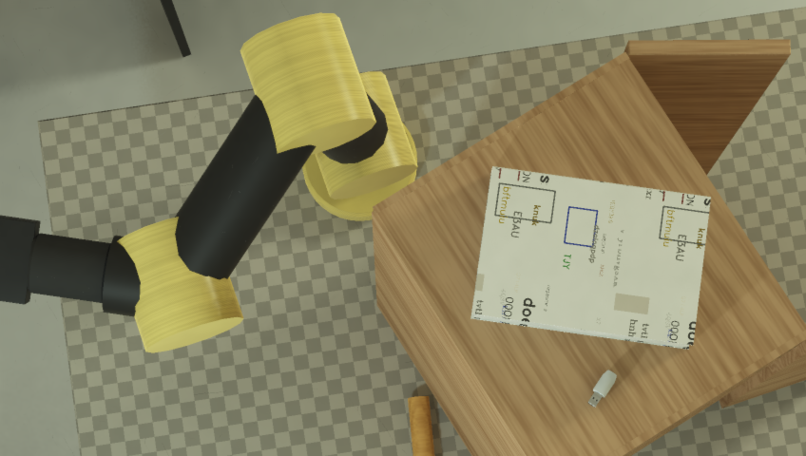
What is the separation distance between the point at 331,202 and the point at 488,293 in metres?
0.65

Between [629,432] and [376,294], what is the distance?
0.59 meters

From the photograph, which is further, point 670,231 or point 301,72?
point 301,72

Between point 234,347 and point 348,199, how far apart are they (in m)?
0.22

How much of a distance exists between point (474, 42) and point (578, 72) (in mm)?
826

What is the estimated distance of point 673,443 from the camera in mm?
2568

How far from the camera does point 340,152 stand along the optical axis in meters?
2.34

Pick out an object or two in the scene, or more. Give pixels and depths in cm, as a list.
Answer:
- book [591,257]: 196.9 cm

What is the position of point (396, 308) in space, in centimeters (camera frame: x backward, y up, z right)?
(-235.7, -8.6, -0.7)

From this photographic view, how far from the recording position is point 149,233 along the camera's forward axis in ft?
7.20

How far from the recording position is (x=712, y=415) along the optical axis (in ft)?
8.45

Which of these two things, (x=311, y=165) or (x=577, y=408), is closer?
(x=577, y=408)

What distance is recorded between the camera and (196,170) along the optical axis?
262.4 centimetres

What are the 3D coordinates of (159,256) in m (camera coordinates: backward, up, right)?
(-2.190, -0.029, -0.243)

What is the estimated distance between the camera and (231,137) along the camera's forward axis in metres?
2.18

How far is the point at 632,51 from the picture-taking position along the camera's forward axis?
2035 mm

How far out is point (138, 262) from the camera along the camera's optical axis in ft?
7.21

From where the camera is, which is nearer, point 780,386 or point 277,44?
point 277,44
